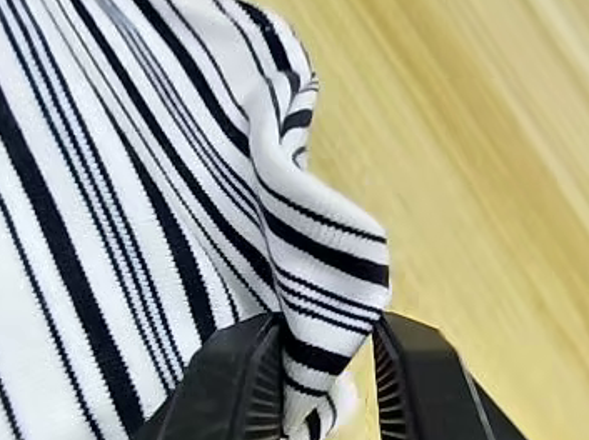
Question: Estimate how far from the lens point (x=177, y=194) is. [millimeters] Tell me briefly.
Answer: Approximately 119 mm.

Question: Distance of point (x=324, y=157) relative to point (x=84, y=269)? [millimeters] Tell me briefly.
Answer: Roughly 71 mm in a straight line.

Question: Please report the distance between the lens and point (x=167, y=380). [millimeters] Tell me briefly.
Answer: It's about 99 mm away.

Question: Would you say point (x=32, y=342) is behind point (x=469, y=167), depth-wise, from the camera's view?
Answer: no

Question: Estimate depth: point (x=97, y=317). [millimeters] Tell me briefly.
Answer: 101 mm.

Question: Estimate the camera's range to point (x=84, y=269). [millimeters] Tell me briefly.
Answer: Point (x=84, y=269) sits about 104 mm away.

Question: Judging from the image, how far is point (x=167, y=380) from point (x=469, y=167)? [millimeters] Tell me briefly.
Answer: Close to 128 mm.

